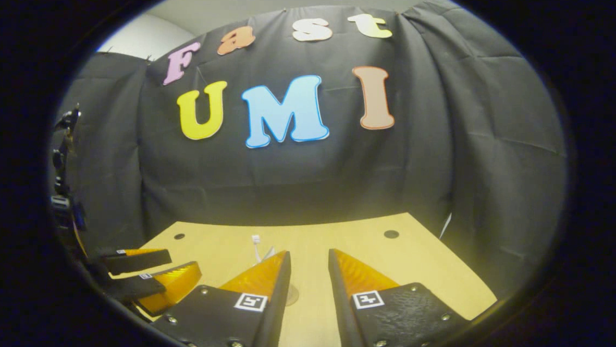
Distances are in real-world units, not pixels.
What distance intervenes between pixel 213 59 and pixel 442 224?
1538 mm

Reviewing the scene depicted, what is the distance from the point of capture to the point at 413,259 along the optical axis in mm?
377

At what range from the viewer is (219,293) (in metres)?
0.065

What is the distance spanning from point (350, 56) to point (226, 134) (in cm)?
68.6

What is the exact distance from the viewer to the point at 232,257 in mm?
473

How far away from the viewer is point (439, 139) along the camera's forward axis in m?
0.585

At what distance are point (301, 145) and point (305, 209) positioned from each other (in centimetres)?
30.1

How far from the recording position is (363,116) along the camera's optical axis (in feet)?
2.056

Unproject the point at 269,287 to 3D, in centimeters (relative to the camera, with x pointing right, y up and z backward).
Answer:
(-2.4, -8.1, -8.6)

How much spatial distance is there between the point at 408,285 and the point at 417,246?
0.497 metres

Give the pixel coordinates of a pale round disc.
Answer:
(290,294)

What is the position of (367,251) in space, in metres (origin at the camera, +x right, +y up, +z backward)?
(0.182, -0.270, -0.461)

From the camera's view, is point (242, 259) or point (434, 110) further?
point (434, 110)

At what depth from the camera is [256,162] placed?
28.19 inches

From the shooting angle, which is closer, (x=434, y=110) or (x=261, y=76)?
(x=434, y=110)

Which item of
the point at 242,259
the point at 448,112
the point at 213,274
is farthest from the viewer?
the point at 448,112

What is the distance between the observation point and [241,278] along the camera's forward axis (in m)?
0.093

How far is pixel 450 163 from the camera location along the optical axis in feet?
1.941
